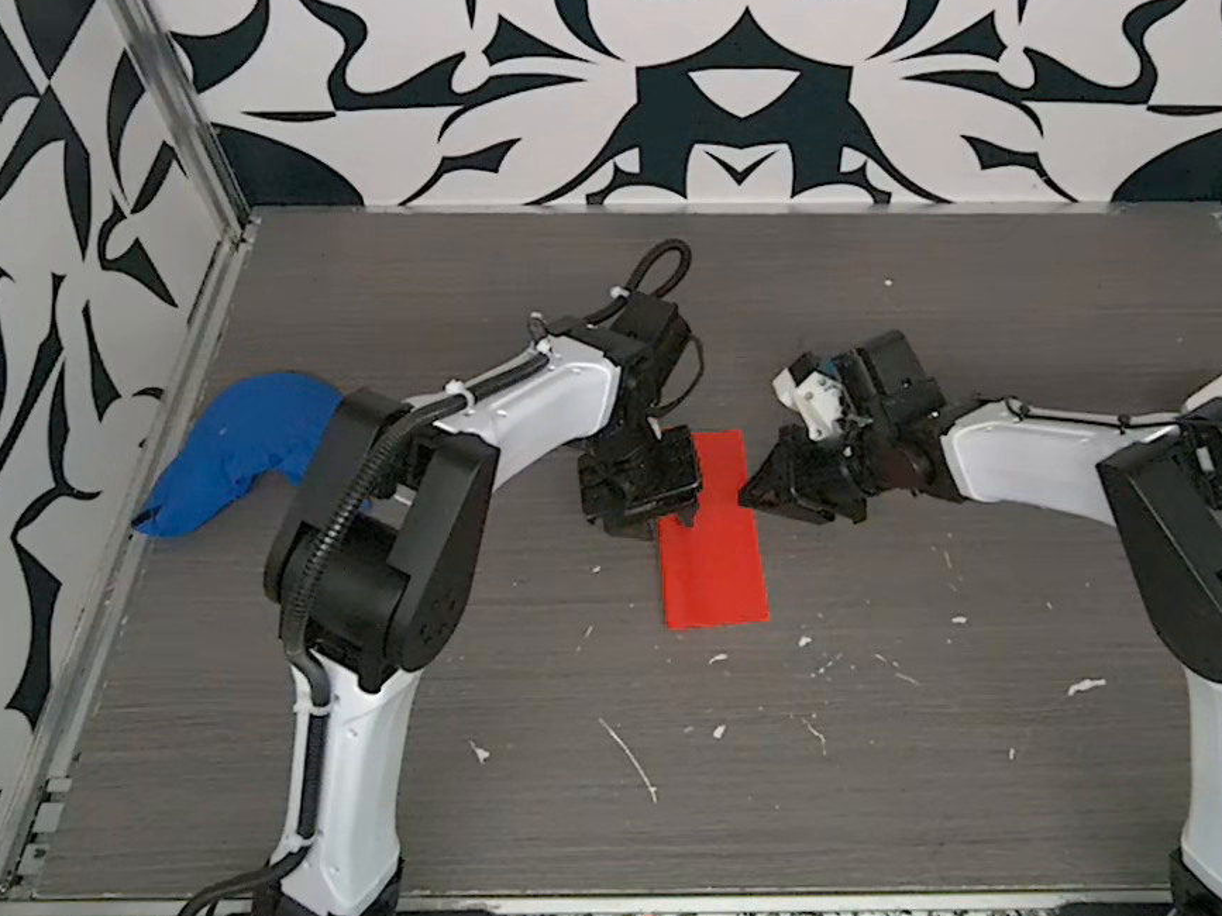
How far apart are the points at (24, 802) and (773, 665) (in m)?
0.625
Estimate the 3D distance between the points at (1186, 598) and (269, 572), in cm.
47.5
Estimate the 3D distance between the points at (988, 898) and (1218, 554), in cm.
39.8
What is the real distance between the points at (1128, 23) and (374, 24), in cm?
78.2
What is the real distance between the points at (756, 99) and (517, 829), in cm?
75.9
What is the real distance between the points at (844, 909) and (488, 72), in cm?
85.3
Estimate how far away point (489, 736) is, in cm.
86.3
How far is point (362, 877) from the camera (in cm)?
63.9
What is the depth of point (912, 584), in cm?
94.5
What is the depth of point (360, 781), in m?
0.602
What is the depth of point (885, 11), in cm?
109.0
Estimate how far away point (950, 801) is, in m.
0.839
